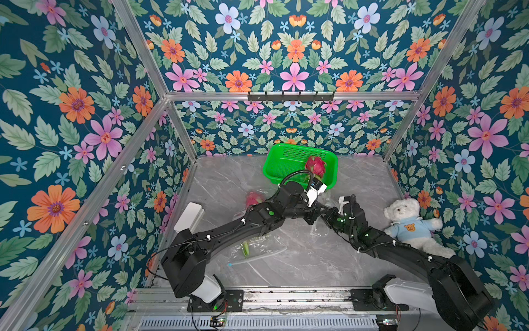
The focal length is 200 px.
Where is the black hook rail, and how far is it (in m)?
(299, 97), 0.932 m
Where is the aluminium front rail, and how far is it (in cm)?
(152, 309), 74.2 cm
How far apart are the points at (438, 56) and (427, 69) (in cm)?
5.7
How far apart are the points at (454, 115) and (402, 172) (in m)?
0.392
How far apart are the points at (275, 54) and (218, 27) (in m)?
0.228
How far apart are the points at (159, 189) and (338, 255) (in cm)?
86.2
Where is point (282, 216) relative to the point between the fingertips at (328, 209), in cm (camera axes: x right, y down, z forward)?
-16.8, -0.1, -12.8
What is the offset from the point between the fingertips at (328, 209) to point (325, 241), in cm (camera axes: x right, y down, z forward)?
2.8, 16.9, 17.1
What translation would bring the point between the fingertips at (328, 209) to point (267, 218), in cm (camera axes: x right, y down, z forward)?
-21.1, -0.3, -16.4
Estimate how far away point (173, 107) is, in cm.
98.7
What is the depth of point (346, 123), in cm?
108.5
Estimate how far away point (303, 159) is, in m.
1.176
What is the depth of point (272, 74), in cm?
88.1
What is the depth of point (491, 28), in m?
0.650
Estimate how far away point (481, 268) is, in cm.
68.4
